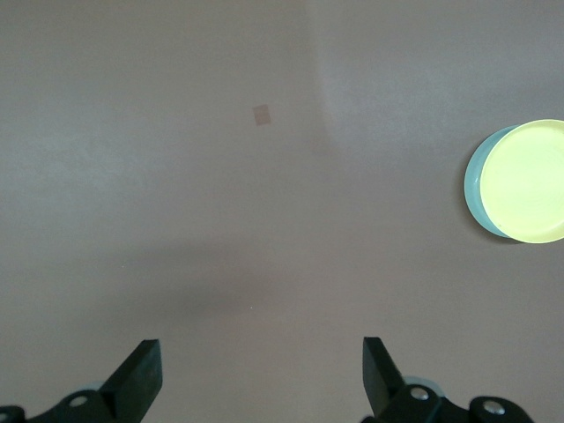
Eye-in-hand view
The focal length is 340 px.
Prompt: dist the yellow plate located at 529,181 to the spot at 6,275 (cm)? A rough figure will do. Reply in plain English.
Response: Best guess: 88 cm.

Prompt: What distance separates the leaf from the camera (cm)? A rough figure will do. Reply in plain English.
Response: I can't spot any leaf.

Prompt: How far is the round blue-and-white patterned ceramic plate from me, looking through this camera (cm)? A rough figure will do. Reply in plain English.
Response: I can't answer that: there isn't a round blue-and-white patterned ceramic plate in the photo.

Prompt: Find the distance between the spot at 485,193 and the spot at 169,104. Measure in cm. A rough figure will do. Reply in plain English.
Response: 52 cm

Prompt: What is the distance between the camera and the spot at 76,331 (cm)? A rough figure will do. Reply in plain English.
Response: It's about 59 cm away.

